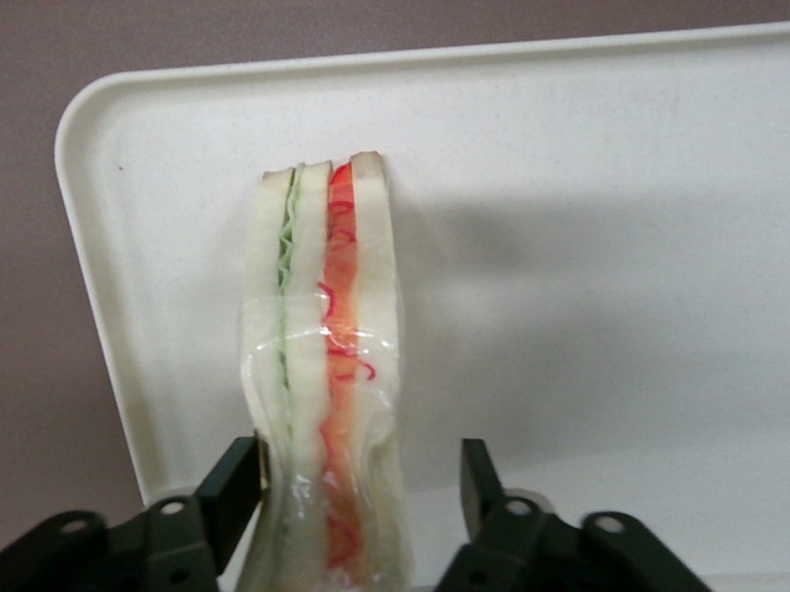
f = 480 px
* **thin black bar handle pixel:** not visible
* **pixel of the sandwich:** (327, 345)
